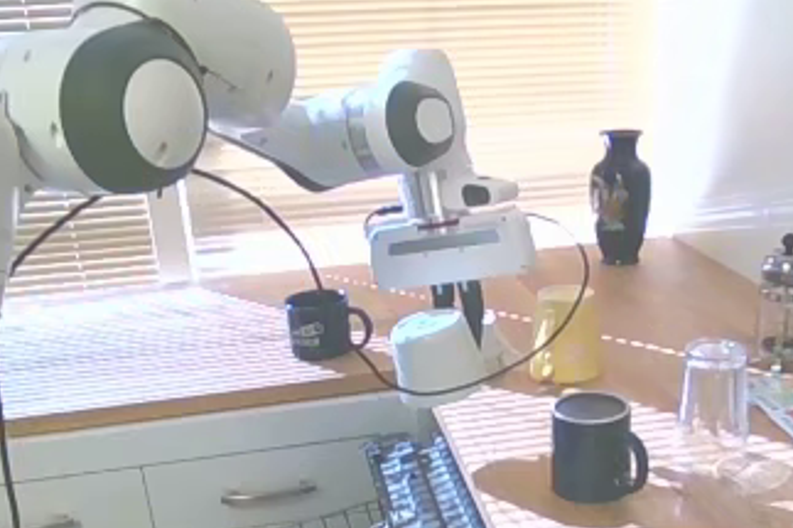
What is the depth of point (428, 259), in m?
1.102
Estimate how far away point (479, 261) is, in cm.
107.5
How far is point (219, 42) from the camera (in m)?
0.718
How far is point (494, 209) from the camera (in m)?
1.041
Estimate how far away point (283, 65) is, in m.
0.777
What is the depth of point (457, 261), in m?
1.087
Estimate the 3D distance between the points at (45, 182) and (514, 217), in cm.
51.9
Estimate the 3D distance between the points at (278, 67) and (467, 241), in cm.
35.4
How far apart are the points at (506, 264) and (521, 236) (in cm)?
3.5
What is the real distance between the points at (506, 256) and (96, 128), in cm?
54.3
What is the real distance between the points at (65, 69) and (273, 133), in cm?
36.7
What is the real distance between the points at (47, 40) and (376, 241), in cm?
53.5
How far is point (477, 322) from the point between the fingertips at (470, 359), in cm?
4.6
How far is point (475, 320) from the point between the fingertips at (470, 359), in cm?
5.1
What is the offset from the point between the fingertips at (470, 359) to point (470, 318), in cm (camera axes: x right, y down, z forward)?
0.0, -4.7, -2.8
